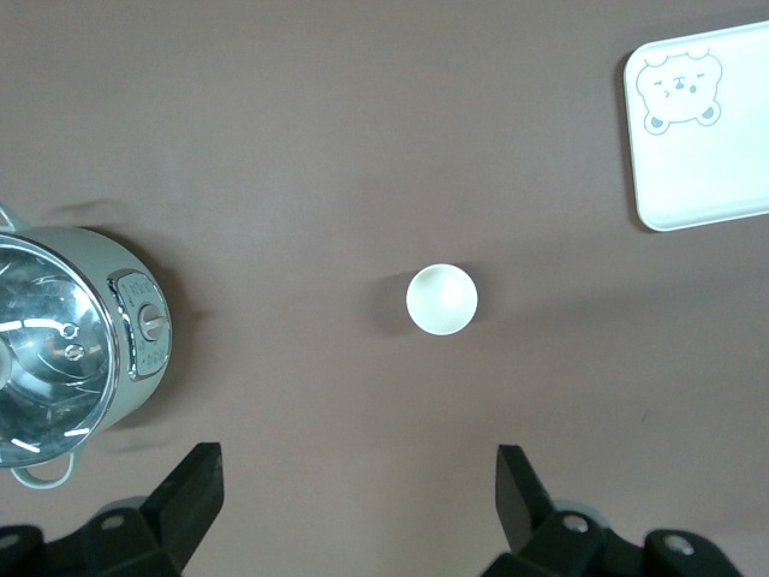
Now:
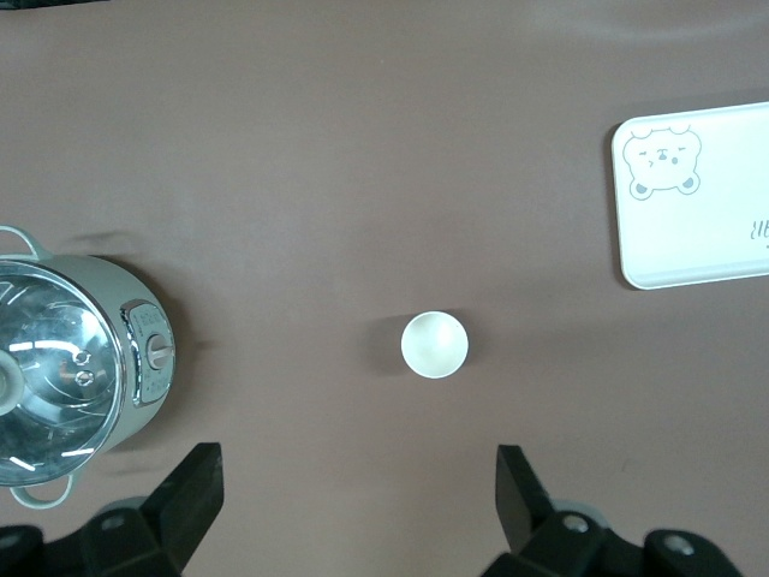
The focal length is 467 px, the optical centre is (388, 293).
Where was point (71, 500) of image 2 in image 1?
[74, 479]
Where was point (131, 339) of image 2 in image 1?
[122, 312]
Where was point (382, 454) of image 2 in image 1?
[393, 418]
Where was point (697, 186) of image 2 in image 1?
[718, 117]
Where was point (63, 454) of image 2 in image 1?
[64, 434]
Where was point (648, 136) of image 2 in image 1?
[663, 63]
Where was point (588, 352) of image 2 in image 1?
[603, 301]
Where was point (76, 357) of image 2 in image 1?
[63, 331]
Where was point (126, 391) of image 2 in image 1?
[121, 365]
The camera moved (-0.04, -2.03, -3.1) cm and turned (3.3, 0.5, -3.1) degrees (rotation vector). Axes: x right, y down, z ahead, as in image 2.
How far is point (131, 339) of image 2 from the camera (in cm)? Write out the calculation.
Same point in image 1: (122, 312)
Lens distortion: small
With the camera's turn undone = (122, 312) rotated by (-3.3, -0.5, 3.1) degrees = (114, 325)
Disparity in x = 114 − 131 = -17 px
Pixels from centre = 114 − 388 = -274 px
Depth = (focal length × move right − pixels from centre × move ahead) / disparity = (467 × (-0.04) − (-274) × (-3.1)) / (-17) = (-18.68 − 849.4) / (-17) = -868.08 / (-17) = 51.1 cm
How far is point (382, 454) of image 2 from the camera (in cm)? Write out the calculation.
Same point in image 1: (393, 418)
Lens distortion: small
With the camera's turn undone = (393, 418) rotated by (-3.3, -0.5, 3.1) degrees = (381, 447)
Disparity in y = 447 − 454 = -7 px, too small to triangulate
Depth ≈ 63.1 cm
